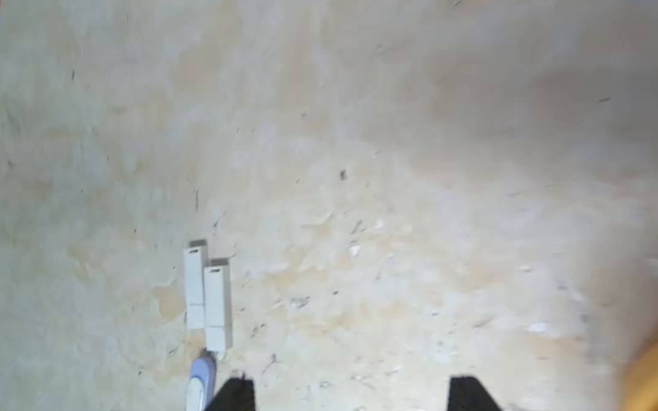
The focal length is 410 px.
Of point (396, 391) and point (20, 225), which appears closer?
point (396, 391)

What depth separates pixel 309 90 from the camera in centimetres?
28.3

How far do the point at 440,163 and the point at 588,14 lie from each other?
0.106 metres

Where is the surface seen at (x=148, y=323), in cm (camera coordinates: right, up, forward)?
(-14.6, -8.8, 34.3)

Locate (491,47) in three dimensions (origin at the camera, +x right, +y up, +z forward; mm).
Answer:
(94, 86, 230)

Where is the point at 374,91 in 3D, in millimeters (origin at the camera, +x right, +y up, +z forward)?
(30, 70, 261)

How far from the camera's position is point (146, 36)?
363mm

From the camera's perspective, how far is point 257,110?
11.89 inches

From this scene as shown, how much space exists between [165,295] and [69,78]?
0.246 m

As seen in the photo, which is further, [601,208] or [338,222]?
[338,222]

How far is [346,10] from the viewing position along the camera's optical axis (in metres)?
0.272

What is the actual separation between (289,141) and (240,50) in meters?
0.087

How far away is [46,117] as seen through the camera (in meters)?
0.426

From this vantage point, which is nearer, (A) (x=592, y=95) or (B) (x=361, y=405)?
(A) (x=592, y=95)

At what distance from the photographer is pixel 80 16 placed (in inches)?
16.13

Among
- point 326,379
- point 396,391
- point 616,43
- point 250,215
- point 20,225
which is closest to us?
point 616,43

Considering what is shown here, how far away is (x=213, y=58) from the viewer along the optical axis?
324 millimetres

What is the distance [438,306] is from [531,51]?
14.3 centimetres

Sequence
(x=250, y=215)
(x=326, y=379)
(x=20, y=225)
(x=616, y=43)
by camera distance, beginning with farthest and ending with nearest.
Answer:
(x=20, y=225)
(x=250, y=215)
(x=326, y=379)
(x=616, y=43)

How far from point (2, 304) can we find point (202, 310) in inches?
11.25

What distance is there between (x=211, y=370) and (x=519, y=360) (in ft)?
0.679

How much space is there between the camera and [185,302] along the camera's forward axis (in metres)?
0.324

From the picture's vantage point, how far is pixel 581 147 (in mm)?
209
